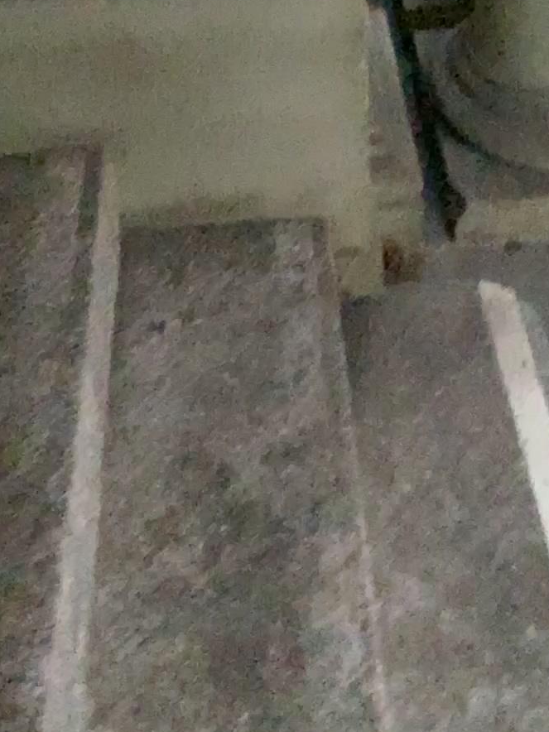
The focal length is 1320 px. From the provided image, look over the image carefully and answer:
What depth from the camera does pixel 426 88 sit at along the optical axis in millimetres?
2389

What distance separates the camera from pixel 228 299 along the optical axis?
1826 millimetres

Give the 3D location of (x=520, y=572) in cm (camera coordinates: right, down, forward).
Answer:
(30, 25, 168)

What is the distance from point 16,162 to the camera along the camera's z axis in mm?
1826

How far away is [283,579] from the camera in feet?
4.93

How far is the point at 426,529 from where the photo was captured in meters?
1.73

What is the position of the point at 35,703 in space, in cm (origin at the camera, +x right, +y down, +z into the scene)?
(-21, 30, 124)

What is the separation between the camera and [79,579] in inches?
54.8

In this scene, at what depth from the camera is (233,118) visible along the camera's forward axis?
1829 millimetres

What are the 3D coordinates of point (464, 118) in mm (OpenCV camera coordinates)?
(342, -442, 2335)

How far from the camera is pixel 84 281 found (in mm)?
1683

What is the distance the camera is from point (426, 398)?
188cm
